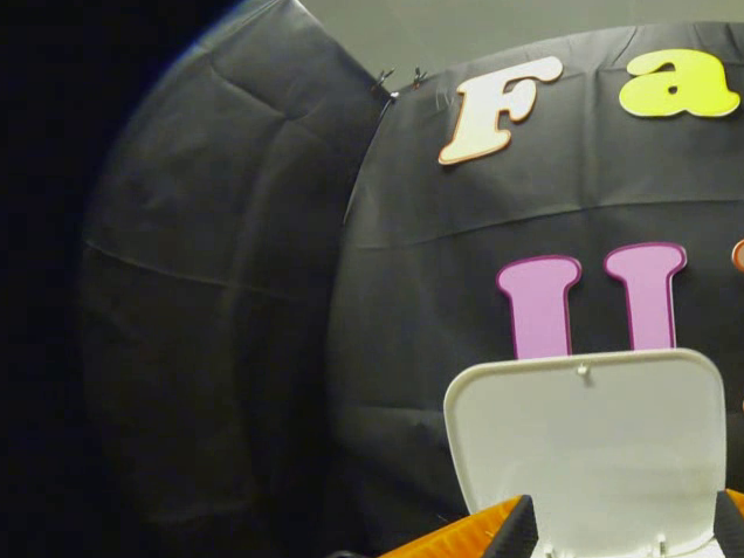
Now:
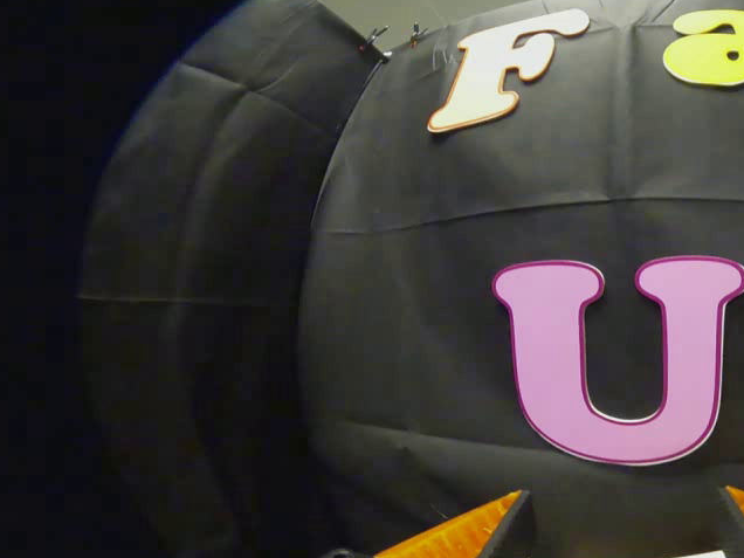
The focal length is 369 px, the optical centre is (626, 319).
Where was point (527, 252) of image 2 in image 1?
[522, 251]
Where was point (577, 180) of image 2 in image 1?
[557, 196]
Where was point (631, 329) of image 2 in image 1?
[603, 303]
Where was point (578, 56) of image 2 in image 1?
[555, 98]
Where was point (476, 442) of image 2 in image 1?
hidden
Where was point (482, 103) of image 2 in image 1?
[482, 140]
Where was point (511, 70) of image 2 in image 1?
[503, 112]
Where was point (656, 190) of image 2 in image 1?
[618, 198]
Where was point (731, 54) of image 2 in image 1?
[671, 88]
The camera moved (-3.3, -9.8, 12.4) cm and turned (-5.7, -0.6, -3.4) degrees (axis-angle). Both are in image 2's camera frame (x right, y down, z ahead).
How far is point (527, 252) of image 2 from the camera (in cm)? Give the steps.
Match in image 1: (522, 251)
Lens distortion: too large to triangulate
Depth by eye ≈ 45.7 cm
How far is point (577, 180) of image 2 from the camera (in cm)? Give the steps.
Match in image 1: (557, 196)
Lens distortion: too large to triangulate
Depth by eye ≈ 44.1 cm
